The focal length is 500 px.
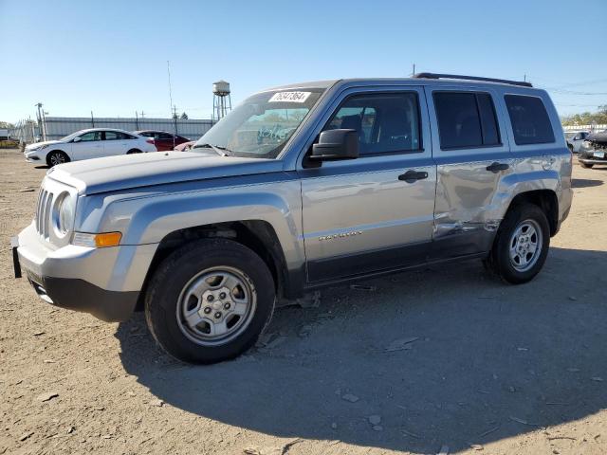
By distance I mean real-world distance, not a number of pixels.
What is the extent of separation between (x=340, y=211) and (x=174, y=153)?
1531 millimetres

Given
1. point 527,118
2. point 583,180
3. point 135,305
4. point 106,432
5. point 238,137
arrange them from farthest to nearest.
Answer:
point 583,180
point 527,118
point 238,137
point 135,305
point 106,432

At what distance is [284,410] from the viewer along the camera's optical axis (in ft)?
9.46

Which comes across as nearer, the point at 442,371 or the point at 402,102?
the point at 442,371

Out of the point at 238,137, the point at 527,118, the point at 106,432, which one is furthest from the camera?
the point at 527,118

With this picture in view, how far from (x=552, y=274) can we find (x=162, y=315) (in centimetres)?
429

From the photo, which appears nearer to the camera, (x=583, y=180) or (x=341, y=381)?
(x=341, y=381)

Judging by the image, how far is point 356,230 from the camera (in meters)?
3.86

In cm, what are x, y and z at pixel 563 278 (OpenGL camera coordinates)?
(279, -54, -532)

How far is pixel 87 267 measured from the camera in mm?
2963

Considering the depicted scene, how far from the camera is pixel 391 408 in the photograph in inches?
114

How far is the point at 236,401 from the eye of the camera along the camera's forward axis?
298 cm

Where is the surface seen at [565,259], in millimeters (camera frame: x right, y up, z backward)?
(3198, -387, -6051)

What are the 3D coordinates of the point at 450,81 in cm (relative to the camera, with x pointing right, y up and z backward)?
(137, 136, -459)

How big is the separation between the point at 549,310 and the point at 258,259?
9.01 feet

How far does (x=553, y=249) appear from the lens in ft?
21.5

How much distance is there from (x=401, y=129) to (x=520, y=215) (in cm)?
167

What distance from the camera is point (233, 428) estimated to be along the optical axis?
2.72 meters

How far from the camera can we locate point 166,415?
9.32ft

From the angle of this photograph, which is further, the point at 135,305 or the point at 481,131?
the point at 481,131

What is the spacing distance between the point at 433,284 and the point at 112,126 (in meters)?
36.3

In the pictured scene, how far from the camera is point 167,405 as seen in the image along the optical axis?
2949 millimetres

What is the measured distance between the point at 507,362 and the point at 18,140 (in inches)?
2107
